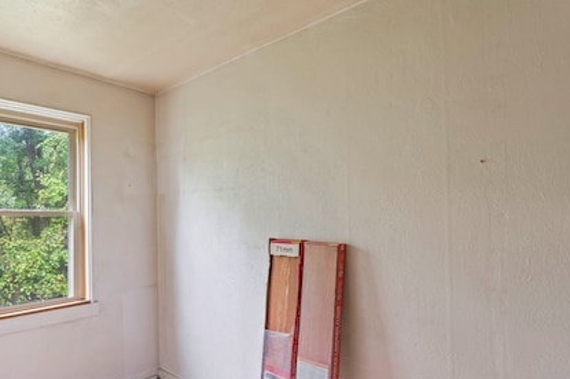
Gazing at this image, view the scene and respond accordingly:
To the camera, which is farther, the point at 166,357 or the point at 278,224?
the point at 166,357

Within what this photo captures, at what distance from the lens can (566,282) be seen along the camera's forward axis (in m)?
1.41

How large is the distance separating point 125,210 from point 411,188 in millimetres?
2235

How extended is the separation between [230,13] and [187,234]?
5.38 feet

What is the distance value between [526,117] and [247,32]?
1532 millimetres

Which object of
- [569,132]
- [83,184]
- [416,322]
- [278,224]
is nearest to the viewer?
[569,132]

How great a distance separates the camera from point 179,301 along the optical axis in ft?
9.49

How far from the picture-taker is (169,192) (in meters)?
3.03

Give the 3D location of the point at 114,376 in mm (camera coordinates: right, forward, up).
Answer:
(-1365, 2694, -1502)

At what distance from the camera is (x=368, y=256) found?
188cm

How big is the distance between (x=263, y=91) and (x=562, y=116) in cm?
155

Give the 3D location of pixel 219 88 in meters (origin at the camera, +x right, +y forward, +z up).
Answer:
(-0.49, 2.68, 0.73)

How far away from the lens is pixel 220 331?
8.45 ft

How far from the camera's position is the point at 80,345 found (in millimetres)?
2523

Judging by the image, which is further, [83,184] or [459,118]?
[83,184]

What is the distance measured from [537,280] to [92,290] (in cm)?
275

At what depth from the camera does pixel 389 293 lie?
1.80 m

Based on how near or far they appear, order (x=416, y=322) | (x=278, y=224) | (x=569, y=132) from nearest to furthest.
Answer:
1. (x=569, y=132)
2. (x=416, y=322)
3. (x=278, y=224)

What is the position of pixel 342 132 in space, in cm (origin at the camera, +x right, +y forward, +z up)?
(30, 201, 30)

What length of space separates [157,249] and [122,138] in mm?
991

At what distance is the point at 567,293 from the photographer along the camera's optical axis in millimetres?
1400

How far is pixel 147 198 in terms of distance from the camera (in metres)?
3.07

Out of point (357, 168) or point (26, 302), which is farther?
point (26, 302)
